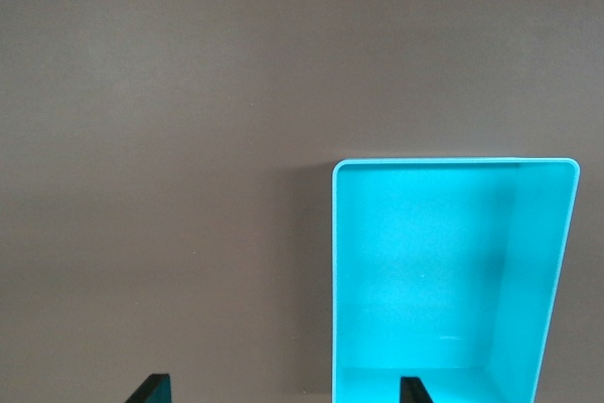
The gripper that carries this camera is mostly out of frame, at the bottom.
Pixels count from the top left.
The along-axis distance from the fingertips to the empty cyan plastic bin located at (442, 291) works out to 360 mm.
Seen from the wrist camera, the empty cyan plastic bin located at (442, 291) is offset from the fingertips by 188 mm right.
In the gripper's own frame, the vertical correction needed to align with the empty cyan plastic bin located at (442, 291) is 48 mm down.
